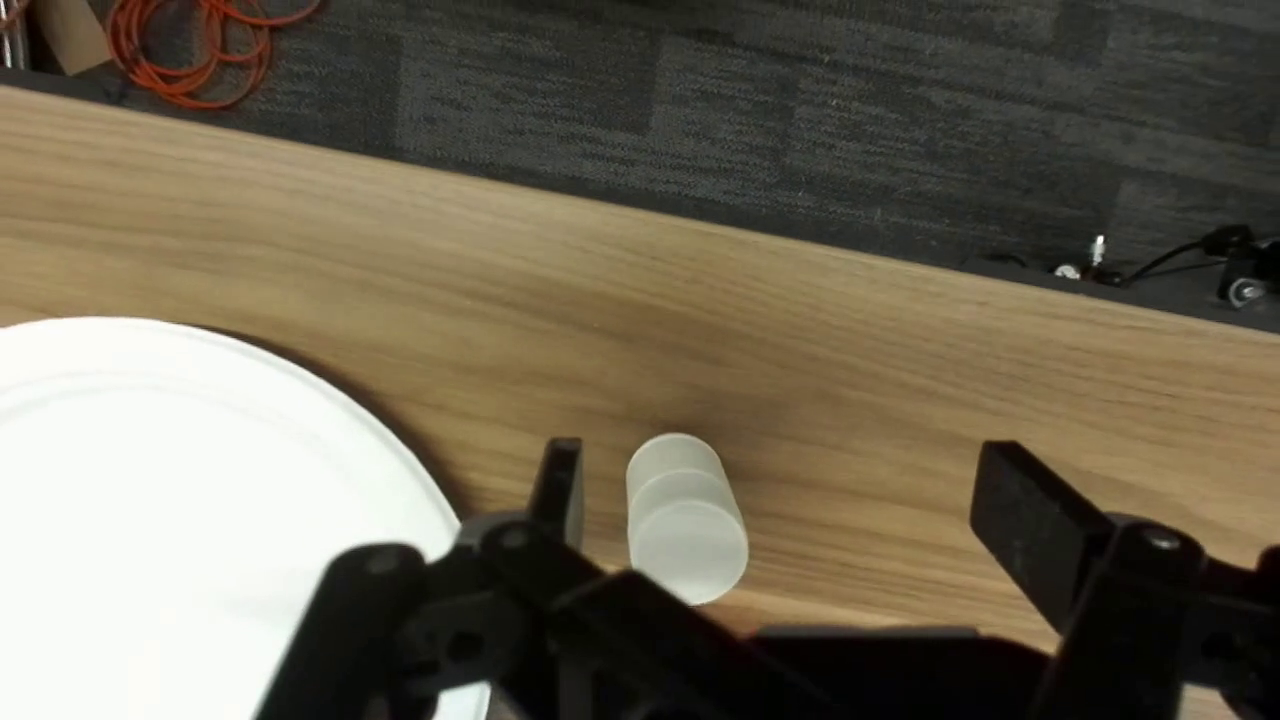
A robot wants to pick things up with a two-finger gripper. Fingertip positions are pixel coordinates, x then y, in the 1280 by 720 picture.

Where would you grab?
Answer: [[633, 562], [739, 428]]

